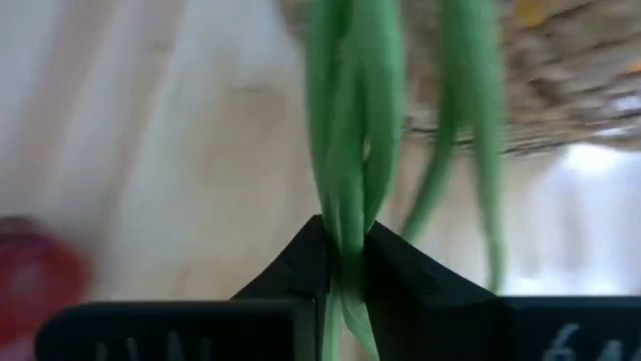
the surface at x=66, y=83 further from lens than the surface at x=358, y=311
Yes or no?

yes

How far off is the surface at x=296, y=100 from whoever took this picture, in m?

about 0.236 m

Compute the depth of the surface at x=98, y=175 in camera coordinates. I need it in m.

about 0.195 m

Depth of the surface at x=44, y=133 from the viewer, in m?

about 0.193 m

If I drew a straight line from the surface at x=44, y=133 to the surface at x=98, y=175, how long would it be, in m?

about 0.040 m

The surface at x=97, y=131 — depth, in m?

about 0.200 m

